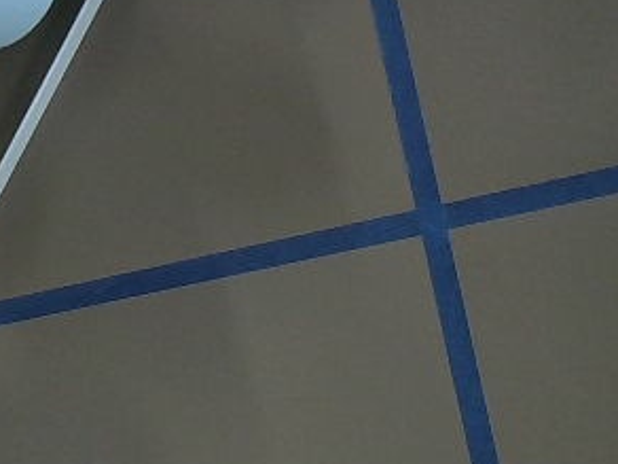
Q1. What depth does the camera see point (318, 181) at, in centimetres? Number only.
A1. 38.8

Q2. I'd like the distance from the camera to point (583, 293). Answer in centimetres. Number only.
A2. 38.5

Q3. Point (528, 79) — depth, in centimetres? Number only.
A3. 38.9

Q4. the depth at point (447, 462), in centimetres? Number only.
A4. 38.3

